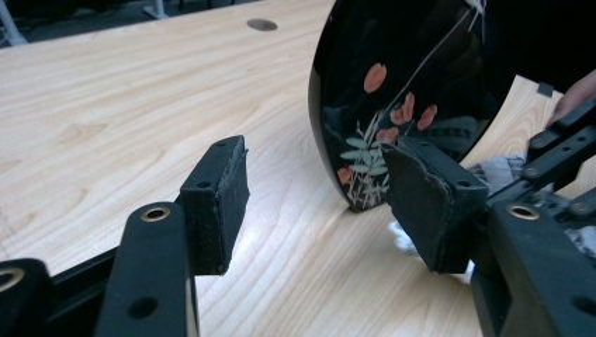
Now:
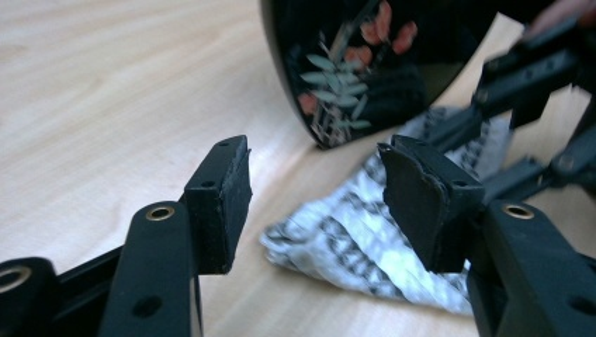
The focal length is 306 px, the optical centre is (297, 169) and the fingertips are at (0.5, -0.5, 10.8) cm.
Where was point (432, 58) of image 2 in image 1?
[449, 131]
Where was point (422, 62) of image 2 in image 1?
[441, 135]
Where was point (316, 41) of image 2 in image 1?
[355, 128]
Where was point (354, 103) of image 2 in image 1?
[385, 171]
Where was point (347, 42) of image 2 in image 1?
[379, 126]
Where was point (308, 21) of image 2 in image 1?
[349, 115]
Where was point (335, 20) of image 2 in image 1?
[369, 111]
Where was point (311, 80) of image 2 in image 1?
[347, 157]
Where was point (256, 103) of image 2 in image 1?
[295, 169]
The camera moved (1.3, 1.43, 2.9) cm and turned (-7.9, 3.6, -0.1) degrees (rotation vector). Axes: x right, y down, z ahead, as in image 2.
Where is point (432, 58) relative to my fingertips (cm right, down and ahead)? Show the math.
Same point in image 1: (449, 131)
Lens distortion: small
With the camera's turn undone = (449, 131) rotated by (7.9, -3.6, 0.1) degrees = (429, 89)
Shift in y = 89 - 58 = 31 px
Pixels from centre = 89 - 169 = -80 px
Depth = (focal length * move down - pixels from centre * move ahead) / shift = (306 * 1.43 - (-80) * 2.9) / 31 = (437.58 - (-232)) / 31 = 669.58 / 31 = 21.6 cm
Right of the camera = (x - centre x) * depth / focal length = (432 - 297) * 21.6 / 306 = 9.5 cm
Down from the camera = (y - centre y) * depth / focal length = (58 - 169) * 21.6 / 306 = -7.8 cm
From the fingertips = (right, down, depth) - fingertips = (9.5, -7.8, 21.6) - (0.5, -0.5, 10.8) = (9.0, -7.3, 10.8) cm
Between the fingers? no
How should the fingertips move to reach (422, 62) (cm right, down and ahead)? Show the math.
Same point in image 1: (441, 135)
Lens distortion: small
With the camera's turn undone = (441, 135) rotated by (7.9, -3.6, 0.1) degrees = (421, 93)
Shift in y = 93 - 62 = 31 px
Pixels from centre = 93 - 169 = -76 px
Depth = (focal length * move down - pixels from centre * move ahead) / shift = (306 * 1.43 - (-76) * 2.9) / 31 = (437.58 - (-220.4)) / 31 = 657.98 / 31 = 21.2 cm
Right of the camera = (x - centre x) * depth / focal length = (422 - 297) * 21.2 / 306 = 8.7 cm
Down from the camera = (y - centre y) * depth / focal length = (62 - 169) * 21.2 / 306 = -7.4 cm
From the fingertips = (right, down, depth) - fingertips = (8.7, -7.4, 21.2) - (0.5, -0.5, 10.8) = (8.2, -6.9, 10.4) cm
Between the fingers? no
